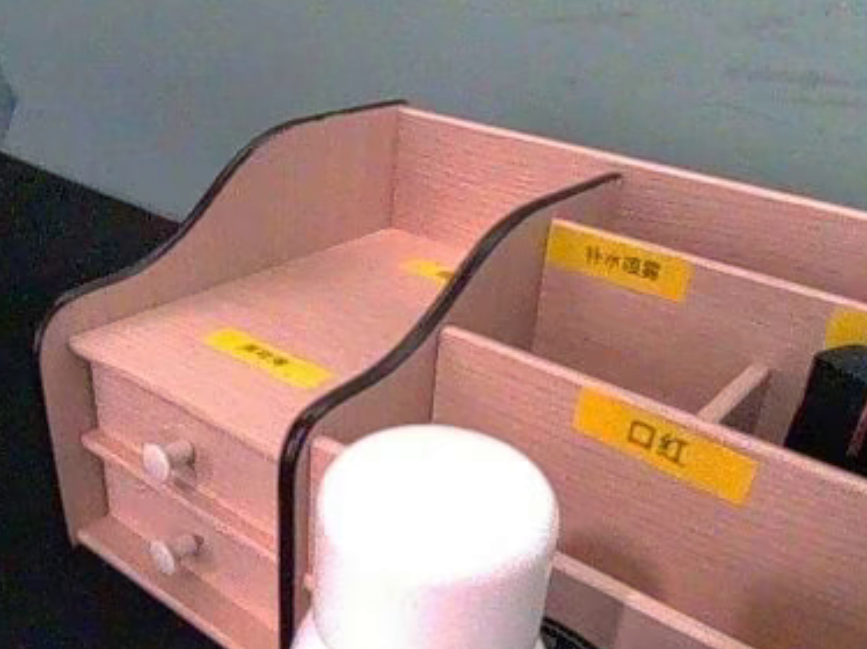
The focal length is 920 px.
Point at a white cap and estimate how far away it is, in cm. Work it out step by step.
Pixel: (434, 550)
Edge pixels: (316, 543), (547, 576)
Span in the image = sqrt((547 - 316)**2 + (576 - 543)**2) = 233 px
True span ~ 3.3 cm
Depth = focal length * true span / span in the image = 920 * 3.3 / 233 = 13.0 cm
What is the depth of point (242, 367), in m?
0.294
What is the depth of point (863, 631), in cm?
22.2
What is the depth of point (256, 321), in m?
0.323
